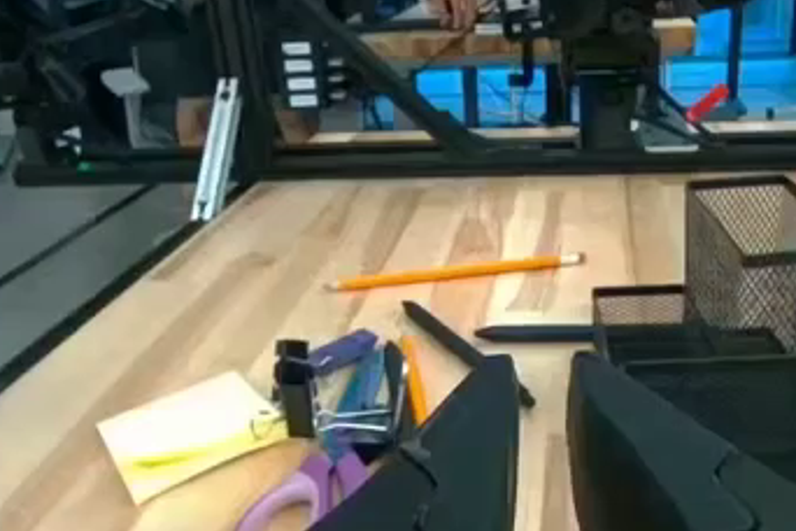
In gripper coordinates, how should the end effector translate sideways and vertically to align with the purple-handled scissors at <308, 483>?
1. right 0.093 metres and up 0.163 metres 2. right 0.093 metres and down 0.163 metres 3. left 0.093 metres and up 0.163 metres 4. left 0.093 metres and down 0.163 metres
4
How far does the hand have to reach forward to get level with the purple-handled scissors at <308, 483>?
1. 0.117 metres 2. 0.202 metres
2
